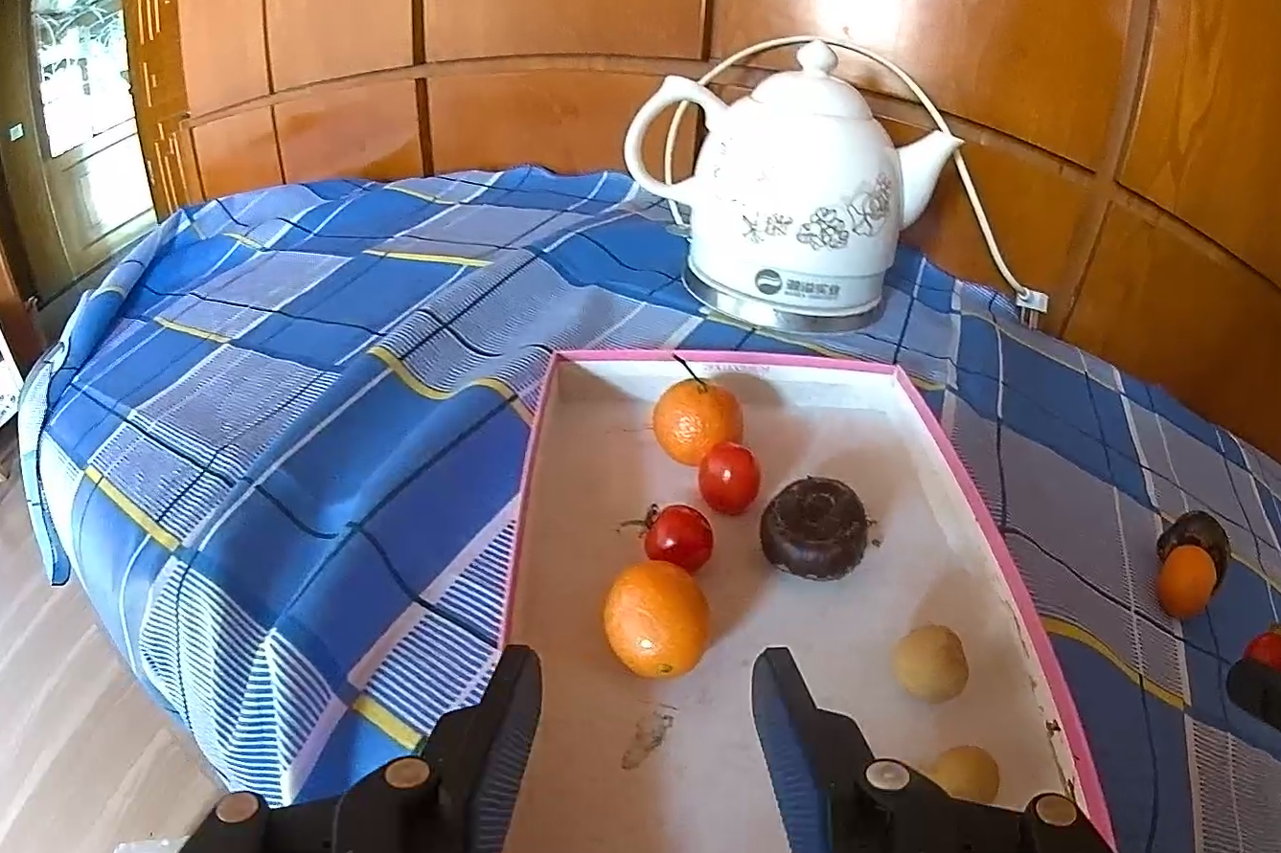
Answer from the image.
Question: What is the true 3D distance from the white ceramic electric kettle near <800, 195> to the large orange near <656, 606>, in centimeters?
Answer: Approximately 27 centimeters.

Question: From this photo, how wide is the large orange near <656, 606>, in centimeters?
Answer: 3 centimeters

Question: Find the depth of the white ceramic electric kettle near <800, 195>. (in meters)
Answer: It's roughly 0.31 meters from the lens.

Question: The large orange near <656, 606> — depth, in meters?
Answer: It's roughly 0.18 meters from the lens.

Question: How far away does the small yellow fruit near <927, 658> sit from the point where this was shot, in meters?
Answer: The small yellow fruit near <927, 658> sits about 0.18 meters away.

